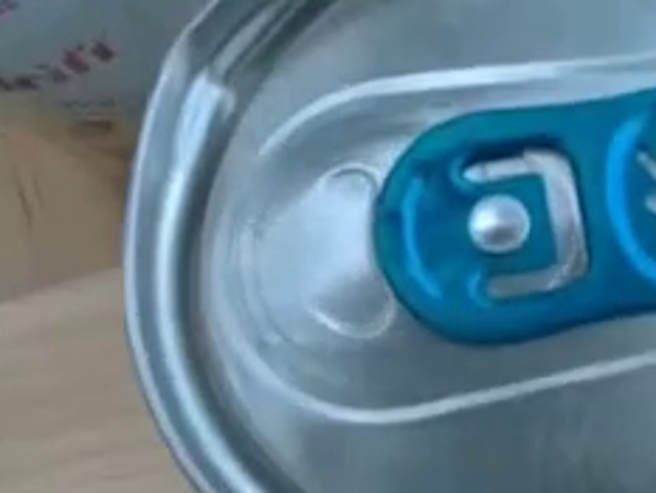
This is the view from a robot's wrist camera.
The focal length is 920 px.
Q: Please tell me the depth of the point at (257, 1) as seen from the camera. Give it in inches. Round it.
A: 3 in
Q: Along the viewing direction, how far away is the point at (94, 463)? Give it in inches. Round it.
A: 8 in
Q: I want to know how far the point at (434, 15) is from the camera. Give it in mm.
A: 66 mm
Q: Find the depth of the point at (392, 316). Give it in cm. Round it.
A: 6 cm
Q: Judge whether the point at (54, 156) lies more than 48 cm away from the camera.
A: no
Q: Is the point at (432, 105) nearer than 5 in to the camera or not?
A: yes
